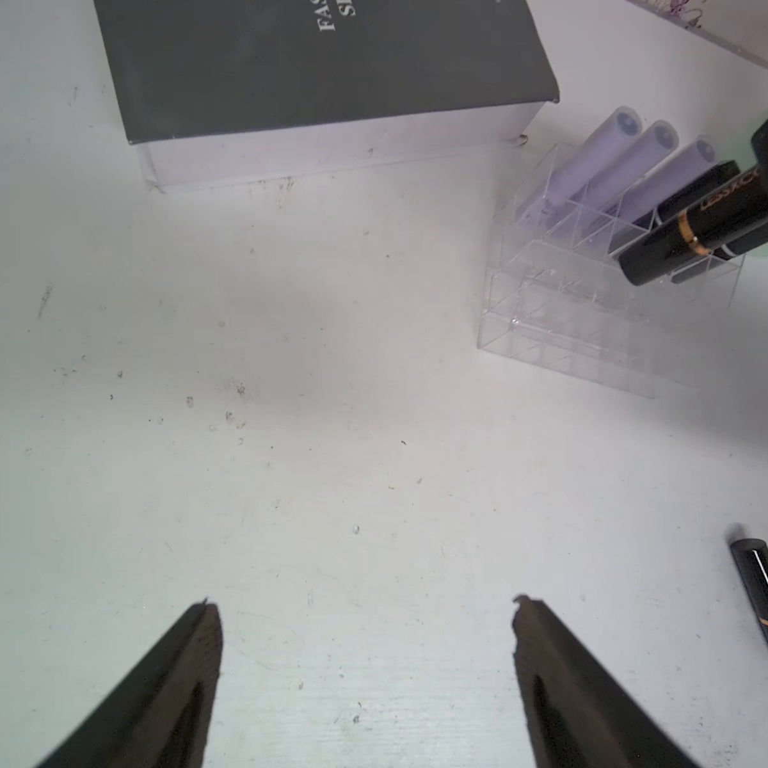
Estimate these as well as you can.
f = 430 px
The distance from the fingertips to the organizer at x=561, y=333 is 26.1 centimeters.
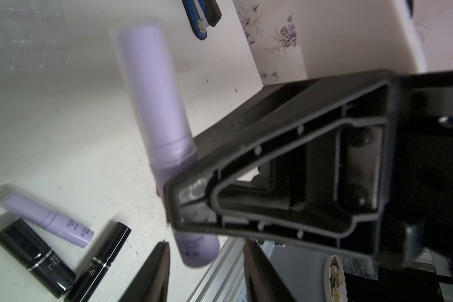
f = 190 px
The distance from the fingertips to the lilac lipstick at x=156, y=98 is 7.5 centimeters.
